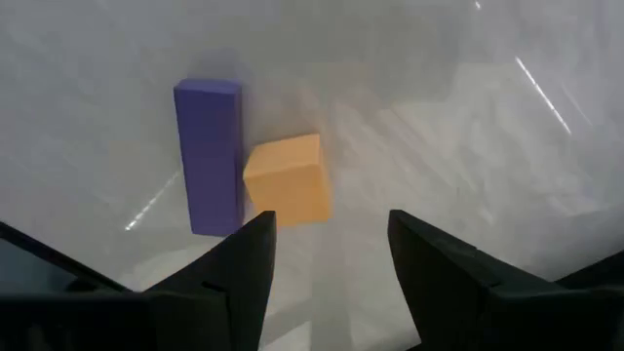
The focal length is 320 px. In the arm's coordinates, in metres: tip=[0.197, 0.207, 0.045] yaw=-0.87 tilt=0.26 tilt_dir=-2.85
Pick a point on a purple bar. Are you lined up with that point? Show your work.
Purple bar: pixel (208, 155)
Going straight down, the gripper lands at: (343, 157)
Gap right in the image ≈ -0.056 m
Gap up in the image ≈ 0.009 m
Image right, in the arm's axes = (cos(yaw), sin(yaw)) = (cos(-0.87), sin(-0.87)) = (0.645, -0.764)
Image up, in the arm's axes = (-sin(yaw), cos(yaw)) = (0.764, 0.645)
Move = gap right · image right + gap up · image up = -0.056 · (0.645, -0.764) + 0.009 · (0.764, 0.645) = (-0.029, 0.049) m
New position = tip + move = (0.197, 0.207) + (-0.029, 0.049) = (0.168, 0.256) m
Distance to move = √((-0.029)² + 0.049²) = 0.057 m
Lined up (within 0.02 m)? 0.057 ≥ 0.02, so no
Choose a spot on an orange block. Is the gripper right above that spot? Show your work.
Orange block: pixel (288, 180)
Going straight down, the gripper lands at: (343, 157)
Gap right in the image ≈ -0.020 m
Gap up in the image ≈ 0.007 m, after correcting for the viewing angle (in raw pixels, the point is below the landing spot)
Image right, in the arm's axes = (cos(yaw), sin(yaw)) = (cos(-0.87), sin(-0.87)) = (0.645, -0.764)
Image up, in the arm's axes = (-sin(yaw), cos(yaw)) = (0.764, 0.645)
Move = gap right · image right + gap up · image up = -0.020 · (0.645, -0.764) + 0.007 · (0.764, 0.645) = (-0.008, 0.020) m
New position = tip + move = (0.197, 0.207) + (-0.008, 0.020) = (0.189, 0.227) m
Distance to move = √((-0.008)² + 0.020²) = 0.022 m
Lined up (within 0.02 m)? 0.022 ≥ 0.02, so no
